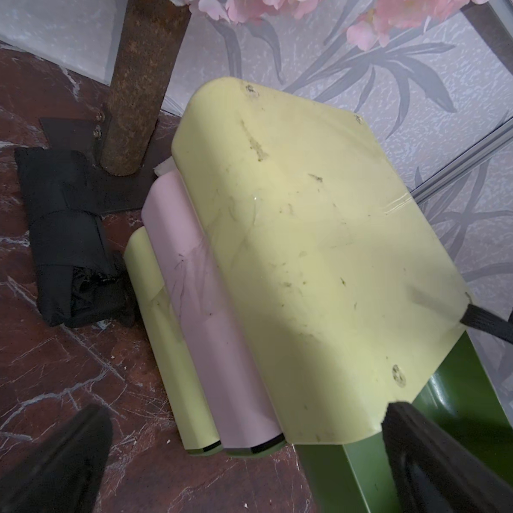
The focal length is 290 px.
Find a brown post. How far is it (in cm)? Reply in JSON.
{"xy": [155, 24], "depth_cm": 24.1}
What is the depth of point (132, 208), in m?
0.369
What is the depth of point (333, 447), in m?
0.135
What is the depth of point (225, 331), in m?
0.184
